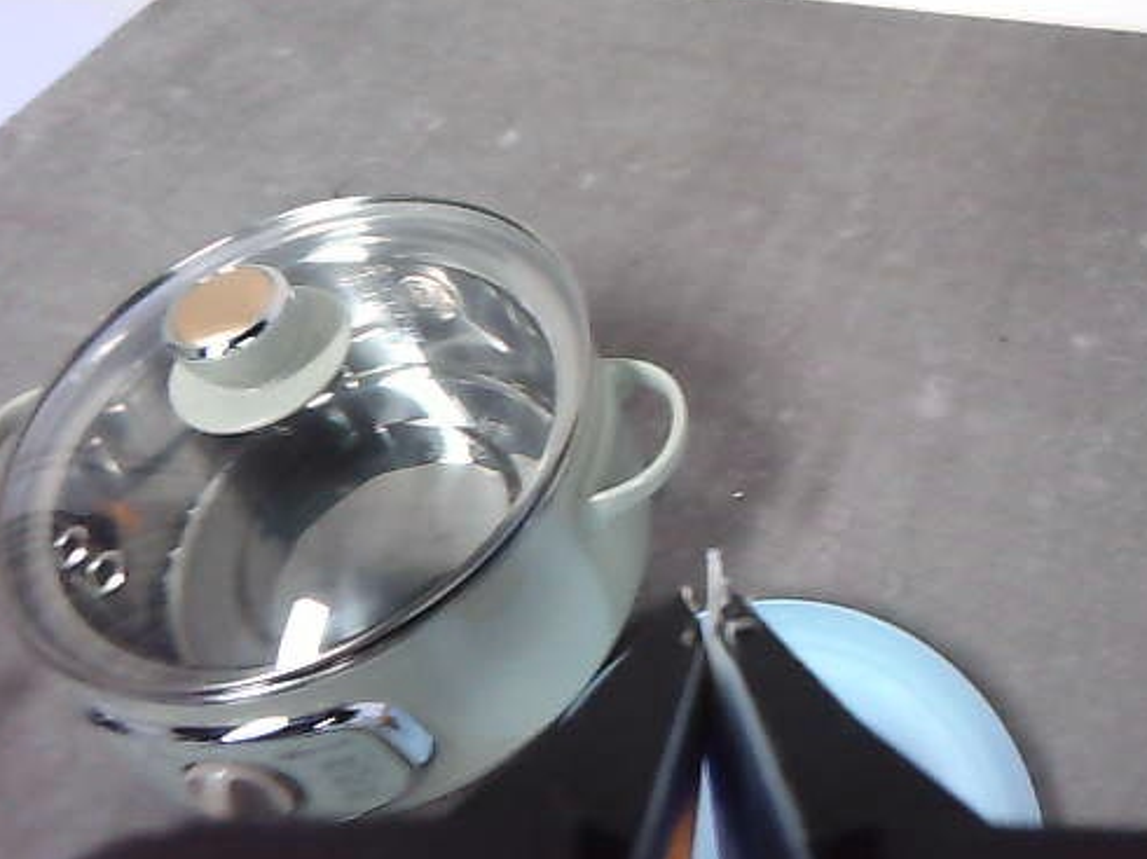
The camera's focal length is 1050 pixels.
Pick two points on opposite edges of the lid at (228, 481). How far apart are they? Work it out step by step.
Physical span ≈ 23.0 cm
Opposite edges: (21, 607), (568, 275)
Span in pixels = √((568 - 21)² + (607 - 275)²) = 640 px
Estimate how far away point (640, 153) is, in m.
0.69
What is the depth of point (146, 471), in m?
0.47
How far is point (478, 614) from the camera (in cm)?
36.9
